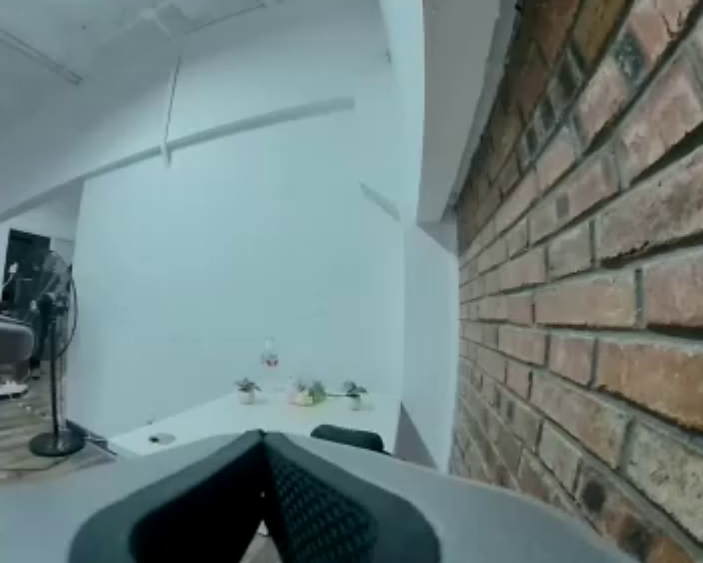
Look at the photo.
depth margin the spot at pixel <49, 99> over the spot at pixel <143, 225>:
1.0 ft
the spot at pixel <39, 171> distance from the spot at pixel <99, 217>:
4.4 ft
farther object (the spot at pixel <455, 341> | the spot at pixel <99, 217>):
the spot at pixel <99, 217>
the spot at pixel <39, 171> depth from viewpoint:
6.1 ft
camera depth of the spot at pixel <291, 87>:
4.8 ft
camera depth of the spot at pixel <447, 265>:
3.8 ft
